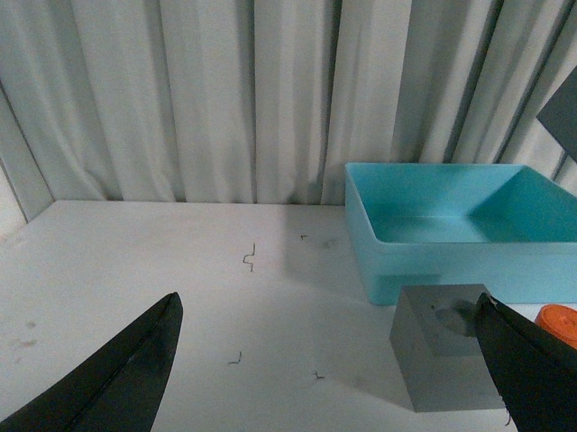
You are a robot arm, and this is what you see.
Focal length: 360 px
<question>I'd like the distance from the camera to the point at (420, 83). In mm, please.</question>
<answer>Depth: 564 mm.</answer>
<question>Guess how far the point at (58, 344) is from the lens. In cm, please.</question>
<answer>Maybe 40.2 cm.</answer>
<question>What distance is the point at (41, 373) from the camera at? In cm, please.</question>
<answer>It's about 37.0 cm away.</answer>
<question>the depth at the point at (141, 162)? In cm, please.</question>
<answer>Depth: 62.2 cm.</answer>
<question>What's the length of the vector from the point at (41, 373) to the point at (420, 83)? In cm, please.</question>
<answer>Approximately 62.8 cm.</answer>
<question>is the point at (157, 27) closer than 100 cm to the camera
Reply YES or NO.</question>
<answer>YES</answer>
